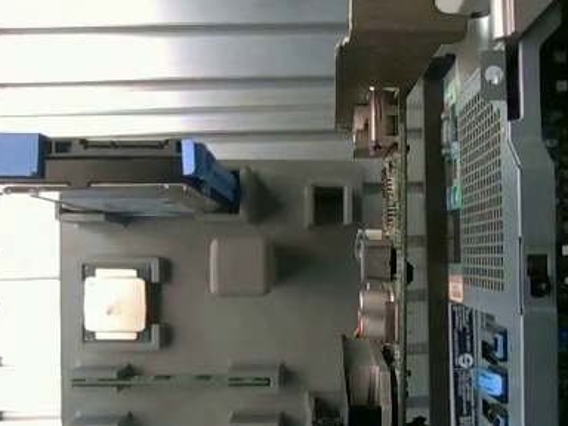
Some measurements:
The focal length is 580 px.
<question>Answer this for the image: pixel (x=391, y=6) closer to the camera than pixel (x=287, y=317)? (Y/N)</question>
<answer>Y</answer>
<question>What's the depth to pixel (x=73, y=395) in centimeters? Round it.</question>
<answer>The distance from the camera to pixel (x=73, y=395) is 42 cm.</answer>
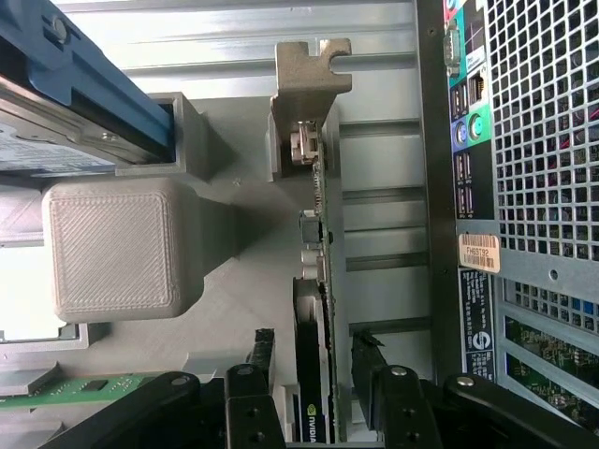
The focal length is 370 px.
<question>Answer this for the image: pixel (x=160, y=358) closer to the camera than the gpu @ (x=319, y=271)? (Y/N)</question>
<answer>N</answer>
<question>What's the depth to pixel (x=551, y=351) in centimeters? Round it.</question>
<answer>The distance from the camera to pixel (x=551, y=351) is 17 cm.</answer>
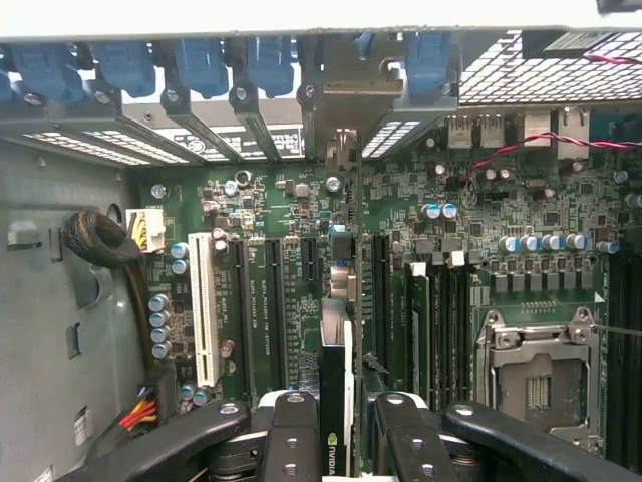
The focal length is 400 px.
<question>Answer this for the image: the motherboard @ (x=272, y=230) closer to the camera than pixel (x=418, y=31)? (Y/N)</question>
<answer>N</answer>
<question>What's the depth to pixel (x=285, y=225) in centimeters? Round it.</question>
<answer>The distance from the camera to pixel (x=285, y=225) is 23 cm.</answer>
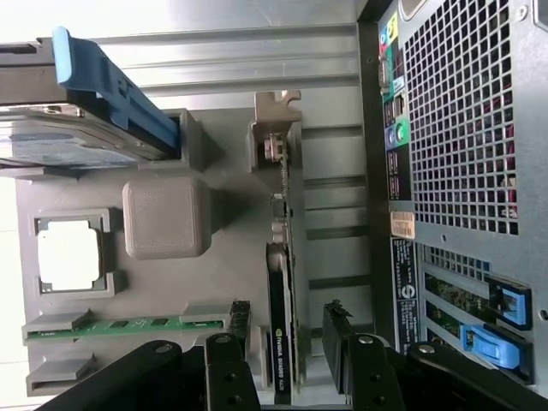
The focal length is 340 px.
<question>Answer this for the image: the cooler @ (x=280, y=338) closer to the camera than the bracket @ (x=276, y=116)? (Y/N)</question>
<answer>N</answer>
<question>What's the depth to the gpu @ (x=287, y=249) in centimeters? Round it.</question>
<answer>The distance from the camera to the gpu @ (x=287, y=249) is 19 cm.</answer>
